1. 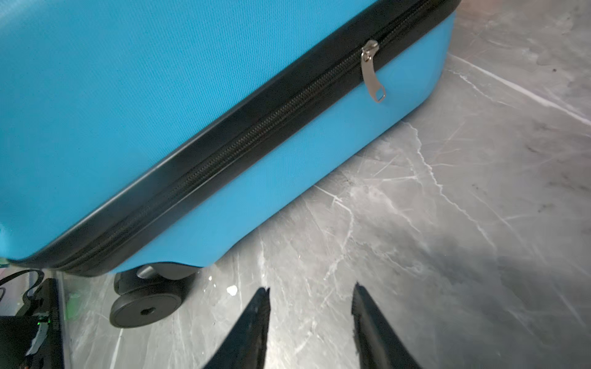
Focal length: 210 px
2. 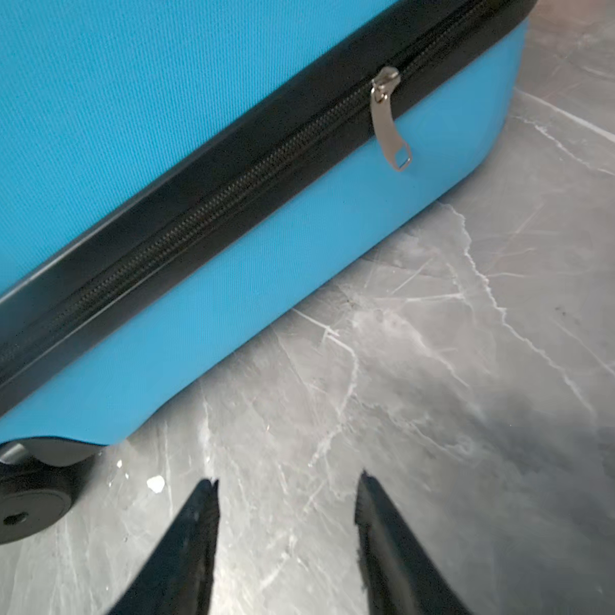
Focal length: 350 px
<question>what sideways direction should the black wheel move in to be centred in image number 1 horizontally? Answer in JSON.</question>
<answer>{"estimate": "right"}</answer>
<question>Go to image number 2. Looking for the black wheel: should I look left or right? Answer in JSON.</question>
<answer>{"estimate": "left"}</answer>
